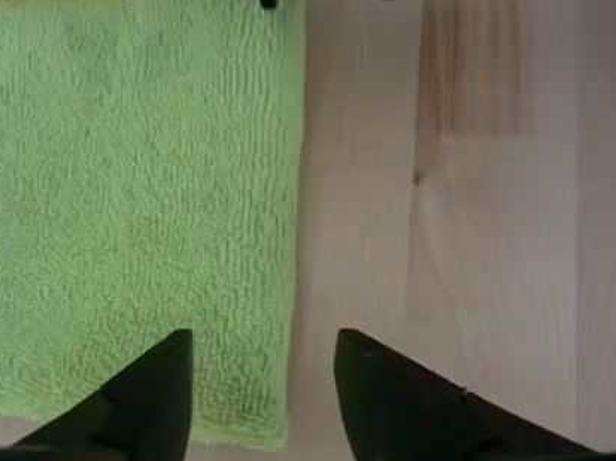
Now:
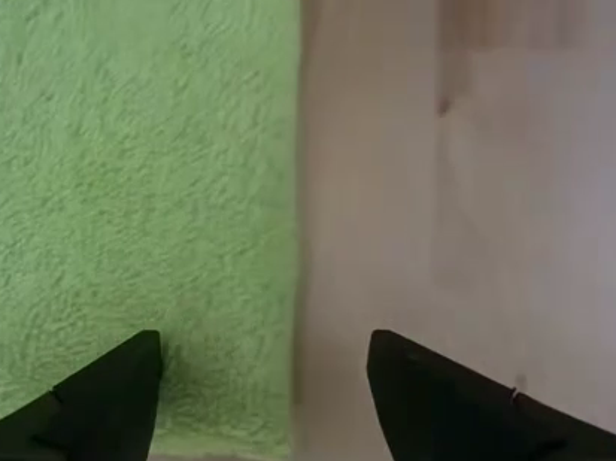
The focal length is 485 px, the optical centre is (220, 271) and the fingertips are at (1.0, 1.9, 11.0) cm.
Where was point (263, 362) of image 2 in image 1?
[266, 373]
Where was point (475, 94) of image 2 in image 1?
[446, 170]
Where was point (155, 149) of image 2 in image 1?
[189, 207]
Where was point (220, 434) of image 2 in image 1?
[230, 431]
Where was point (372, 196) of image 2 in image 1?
[358, 249]
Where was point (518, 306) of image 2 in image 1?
[477, 340]
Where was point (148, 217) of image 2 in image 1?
[180, 257]
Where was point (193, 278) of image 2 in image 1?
[213, 305]
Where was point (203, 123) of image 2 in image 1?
[226, 188]
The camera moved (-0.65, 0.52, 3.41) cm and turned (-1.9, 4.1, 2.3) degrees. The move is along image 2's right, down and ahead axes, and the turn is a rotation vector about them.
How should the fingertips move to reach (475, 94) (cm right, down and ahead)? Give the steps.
Same point in image 1: (446, 170)
Lens distortion: small
With the camera's turn undone = (446, 170) rotated by (1.9, -4.1, -2.3) degrees = (402, 148)
Shift in x = 402 - 475 = -73 px
Pixels from centre = 402 - 220 = 182 px
Depth = (focal length × move right - pixels from centre × move ahead) / shift = (485 × (-0.65) - 182 × 3.41) / (-73) = (-315.25 - 620.62) / (-73) = -935.87 / (-73) = 12.8 cm
Right of the camera = (x - centre x) × depth / focal length = (475 - 220) × 12.8 / 485 = 6.7 cm
Down from the camera = (y - centre y) × depth / focal length = (94 - 271) × 12.8 / 485 = -4.7 cm
Offset = (right, down, depth) - fingertips = (6.7, -4.7, 12.8) - (1.0, 1.9, 11.0) = (5.7, -6.6, 1.8) cm
Between the fingers? no
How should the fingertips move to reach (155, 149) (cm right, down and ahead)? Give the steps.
Same point in image 1: (189, 207)
Lens distortion: small
With the camera's turn undone = (189, 207) rotated by (1.9, -4.1, -2.3) degrees = (151, 192)
Shift in y = 192 - 149 = 43 px
Pixels from centre = 192 - 271 = -79 px
Depth = (focal length × move down - pixels from centre × move ahead) / shift = (485 × 0.52 - (-79) × 3.41) / 43 = (252.2 - (-269.39)) / 43 = 521.59 / 43 = 12.1 cm
Right of the camera = (x - centre x) × depth / focal length = (155 - 220) × 12.1 / 485 = -1.6 cm
Down from the camera = (y - centre y) × depth / focal length = (149 - 271) × 12.1 / 485 = -3.0 cm
Offset = (right, down, depth) - fingertips = (-1.6, -3.0, 12.1) - (1.0, 1.9, 11.0) = (-2.6, -4.9, 1.1) cm
Between the fingers? no
